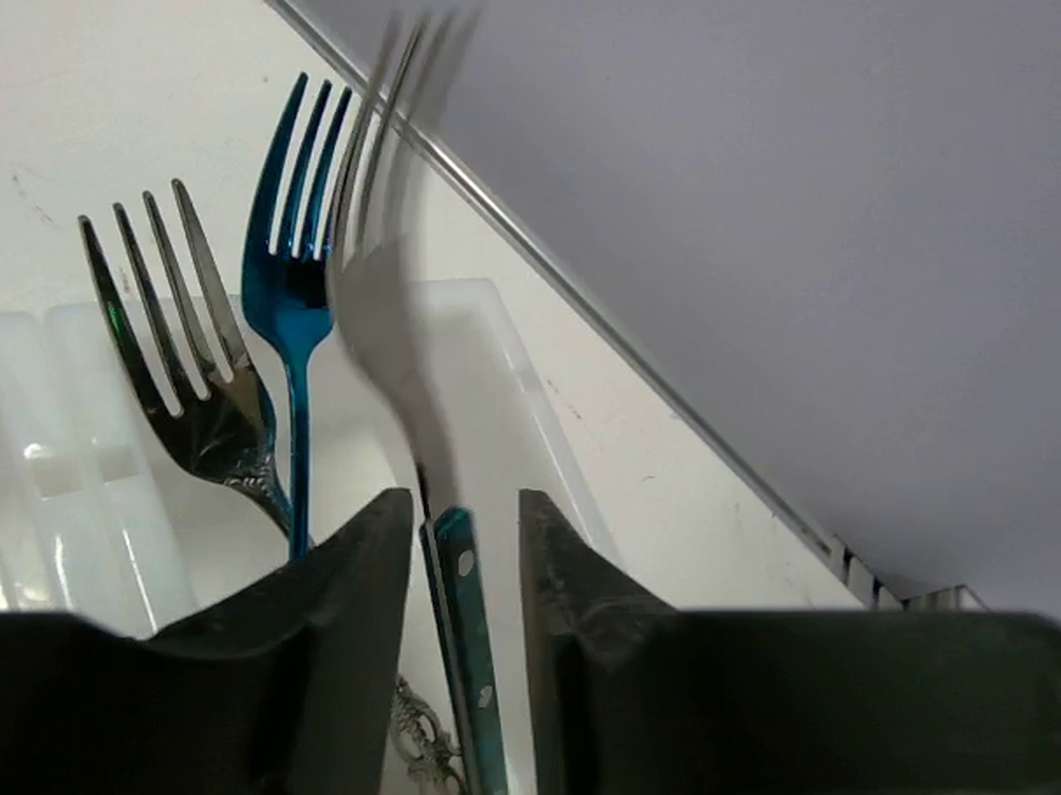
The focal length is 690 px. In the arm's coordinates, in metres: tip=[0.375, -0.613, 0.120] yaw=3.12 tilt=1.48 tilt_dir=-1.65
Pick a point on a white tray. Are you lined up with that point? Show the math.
White tray: at (505, 375)
Going straight down, the gripper lands at: (306, 616)
Error right in the picture ≈ 0.023 m
Error up in the picture ≈ 0.056 m
Picture right, in the arm's axes = (cos(yaw), sin(yaw)) = (cos(3.12), sin(3.12)) = (-1.000, 0.022)
Picture up, in the arm's axes = (-sin(yaw), cos(yaw)) = (-0.022, -1.000)
Move = error right × picture right + error up × picture up = 0.023 × (-1.000, 0.022) + 0.056 × (-0.022, -1.000) = (-0.024, -0.055) m
Goal = tip + move = (0.375, -0.613) + (-0.024, -0.055) = (0.351, -0.668) m
Distance to move = √((-0.024)² + (-0.055)²) = 0.060 m
Lined up (within 0.02 m)? 0.060 ≥ 0.02, so no
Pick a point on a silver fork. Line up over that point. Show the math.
Silver fork: at (221, 431)
Going straight down, the gripper lands at: (306, 616)
Error right in the picture ≈ -0.048 m
Error up in the picture ≈ 0.015 m
Picture right, in the arm's axes = (cos(yaw), sin(yaw)) = (cos(3.12), sin(3.12)) = (-1.000, 0.022)
Picture up, in the arm's axes = (-sin(yaw), cos(yaw)) = (-0.022, -1.000)
Move = error right × picture right + error up × picture up = -0.048 × (-1.000, 0.022) + 0.015 × (-0.022, -1.000) = (0.048, -0.016) m
Goal = tip + move = (0.375, -0.613) + (0.048, -0.016) = (0.423, -0.629) m
Distance to move = √(0.048² + (-0.016)²) = 0.051 m
Lined up already (within 0.02 m)? 0.051 ≥ 0.02, so no
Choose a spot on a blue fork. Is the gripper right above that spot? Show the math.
Blue fork: at (293, 246)
Going straight down, the gripper lands at: (306, 616)
Error right in the picture ≈ -0.047 m
Error up in the picture ≈ 0.051 m
Picture right, in the arm's axes = (cos(yaw), sin(yaw)) = (cos(3.12), sin(3.12)) = (-1.000, 0.022)
Picture up, in the arm's axes = (-sin(yaw), cos(yaw)) = (-0.022, -1.000)
Move = error right × picture right + error up × picture up = -0.047 × (-1.000, 0.022) + 0.051 × (-0.022, -1.000) = (0.046, -0.052) m
Goal = tip + move = (0.375, -0.613) + (0.046, -0.052) = (0.421, -0.665) m
Distance to move = √(0.046² + (-0.052)²) = 0.069 m
Lined up (within 0.02 m)? 0.069 ≥ 0.02, so no
